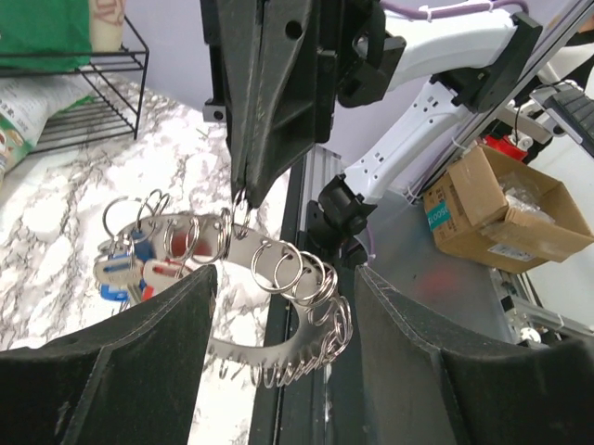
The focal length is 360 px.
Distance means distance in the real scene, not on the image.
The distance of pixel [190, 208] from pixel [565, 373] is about 61 cm.
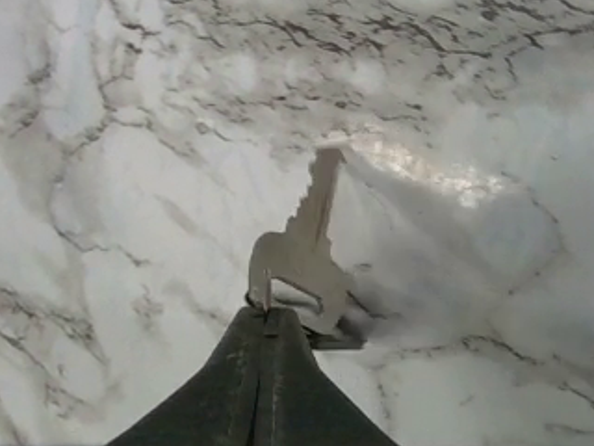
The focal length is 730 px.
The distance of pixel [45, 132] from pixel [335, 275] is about 14 cm.
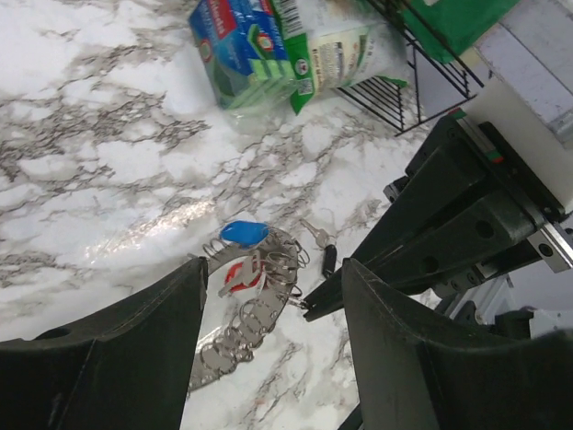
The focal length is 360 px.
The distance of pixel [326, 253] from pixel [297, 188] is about 9 cm.
